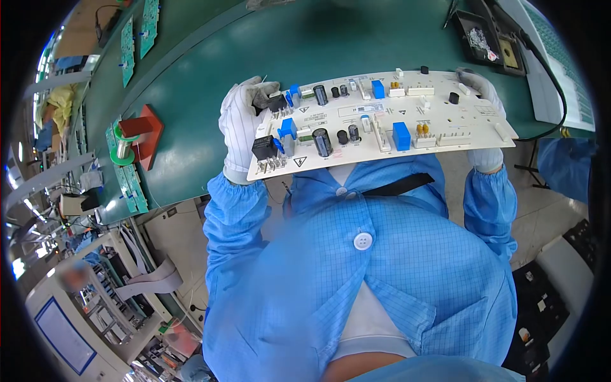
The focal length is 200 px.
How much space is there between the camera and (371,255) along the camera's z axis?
0.19m

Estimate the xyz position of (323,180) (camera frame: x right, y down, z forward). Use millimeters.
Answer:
(32, -34, 372)

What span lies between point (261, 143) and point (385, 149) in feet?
0.36

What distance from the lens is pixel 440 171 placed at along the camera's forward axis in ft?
1.27

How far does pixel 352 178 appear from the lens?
336 millimetres

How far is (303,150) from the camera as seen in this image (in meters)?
0.17

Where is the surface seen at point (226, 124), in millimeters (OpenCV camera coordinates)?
(-102, -95, 224)

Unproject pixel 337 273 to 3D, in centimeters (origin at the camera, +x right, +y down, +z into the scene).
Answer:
(3.2, 7.6, 18.8)

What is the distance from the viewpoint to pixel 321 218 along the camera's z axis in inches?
9.01

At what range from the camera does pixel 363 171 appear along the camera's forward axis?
1.103 ft

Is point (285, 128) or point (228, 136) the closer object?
point (285, 128)

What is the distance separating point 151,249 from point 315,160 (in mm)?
1024

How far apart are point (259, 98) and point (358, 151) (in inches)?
5.99

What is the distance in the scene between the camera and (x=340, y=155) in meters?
0.16

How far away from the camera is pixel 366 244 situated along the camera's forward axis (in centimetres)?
19.5

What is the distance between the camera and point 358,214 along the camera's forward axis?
0.715ft

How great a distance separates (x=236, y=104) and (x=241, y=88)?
2.1cm

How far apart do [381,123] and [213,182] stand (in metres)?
0.25

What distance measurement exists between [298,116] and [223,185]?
150mm
